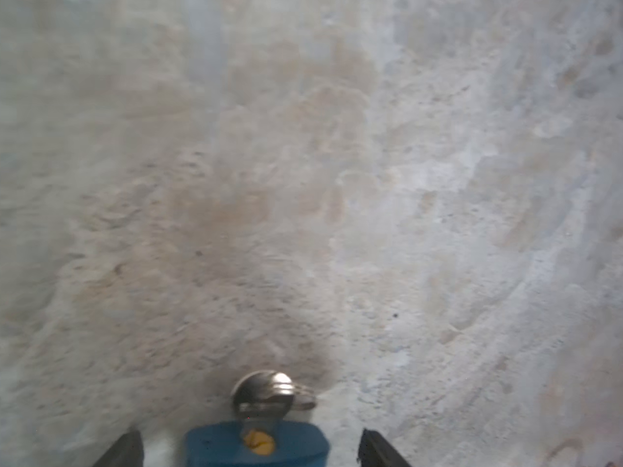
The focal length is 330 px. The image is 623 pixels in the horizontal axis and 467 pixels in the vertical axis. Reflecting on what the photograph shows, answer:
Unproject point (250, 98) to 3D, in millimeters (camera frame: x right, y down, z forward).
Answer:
(-17, -33, 86)

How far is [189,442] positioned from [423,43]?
128 mm

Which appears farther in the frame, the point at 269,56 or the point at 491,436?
the point at 491,436

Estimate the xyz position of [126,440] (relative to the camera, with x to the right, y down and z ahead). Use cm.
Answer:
(-4.7, 4.9, 7.3)

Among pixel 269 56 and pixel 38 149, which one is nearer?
pixel 38 149

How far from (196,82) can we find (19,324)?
0.232ft

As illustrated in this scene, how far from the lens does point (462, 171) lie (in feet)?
0.401

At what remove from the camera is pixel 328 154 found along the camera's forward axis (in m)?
0.099

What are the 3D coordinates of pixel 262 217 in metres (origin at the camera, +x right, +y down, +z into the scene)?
(-0.015, -0.004, 0.093)

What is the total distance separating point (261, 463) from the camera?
0.087 m

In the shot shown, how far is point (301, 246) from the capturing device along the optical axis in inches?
3.92

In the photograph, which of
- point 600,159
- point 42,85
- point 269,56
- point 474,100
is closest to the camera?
point 42,85

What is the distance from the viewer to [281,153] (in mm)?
92

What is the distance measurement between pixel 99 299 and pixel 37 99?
0.045 metres

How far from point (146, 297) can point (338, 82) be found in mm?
76

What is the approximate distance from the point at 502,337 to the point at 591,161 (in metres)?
0.071

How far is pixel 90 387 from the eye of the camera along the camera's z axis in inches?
3.04

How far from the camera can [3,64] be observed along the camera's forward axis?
61mm

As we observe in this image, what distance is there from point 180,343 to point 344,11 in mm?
96

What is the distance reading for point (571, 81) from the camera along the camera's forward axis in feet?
0.448

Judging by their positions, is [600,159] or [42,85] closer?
[42,85]

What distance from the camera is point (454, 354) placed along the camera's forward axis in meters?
0.136

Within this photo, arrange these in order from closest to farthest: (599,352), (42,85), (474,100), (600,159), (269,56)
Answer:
(42,85), (269,56), (474,100), (600,159), (599,352)
